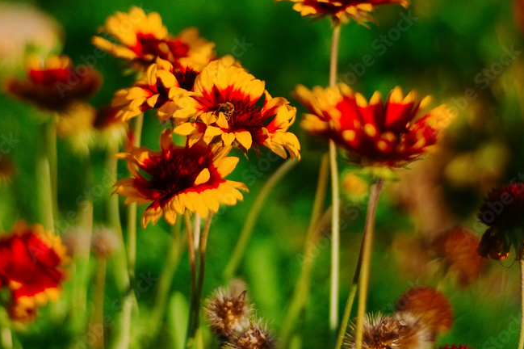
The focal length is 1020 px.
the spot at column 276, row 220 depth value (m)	0.74
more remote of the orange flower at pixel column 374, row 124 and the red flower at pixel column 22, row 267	red flower
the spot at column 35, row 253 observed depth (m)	0.55
